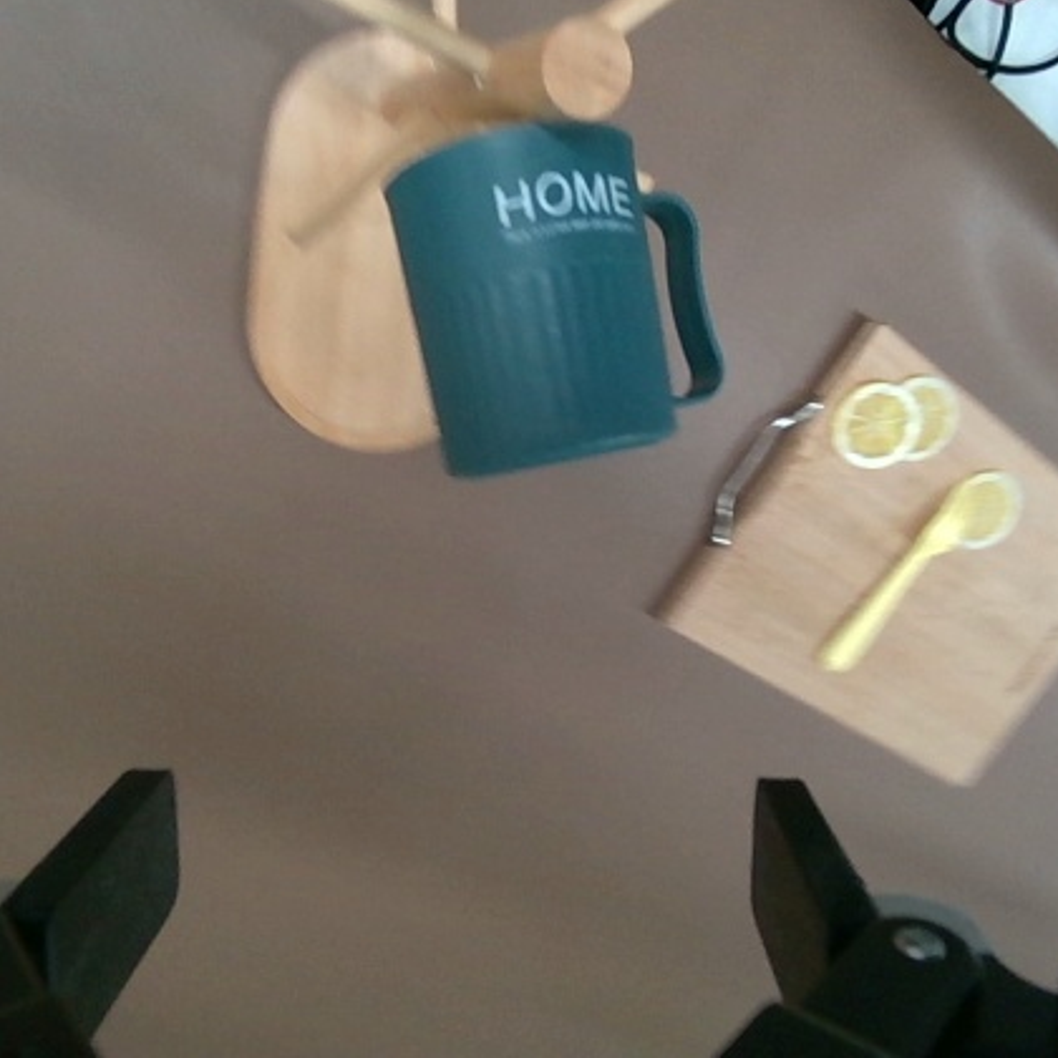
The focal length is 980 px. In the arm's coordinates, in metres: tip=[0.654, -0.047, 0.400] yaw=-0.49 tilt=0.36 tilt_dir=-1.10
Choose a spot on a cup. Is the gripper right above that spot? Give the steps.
Cup: pixel (517, 220)
Spot straight below the gripper: (294, 382)
Error right in the image ≈ 0.051 m
Error up in the image ≈ 0.093 m
Image right, in the arm's axes = (cos(yaw), sin(yaw)) = (cos(-0.49), sin(-0.49)) = (0.882, -0.471)
Image up, in the arm's axes = (-sin(yaw), cos(yaw)) = (0.471, 0.882)
Move = error right × image right + error up × image up = 0.051 × (0.882, -0.471) + 0.093 × (0.471, 0.882) = (0.089, 0.058) m
Goal = tip + move = (0.654, -0.047) + (0.089, 0.058) = (0.743, 0.011) m
Length of the move = √(0.089² + 0.058²) = 0.106 m
Lined up (within 0.02 m)? 0.106 ≥ 0.02, so no
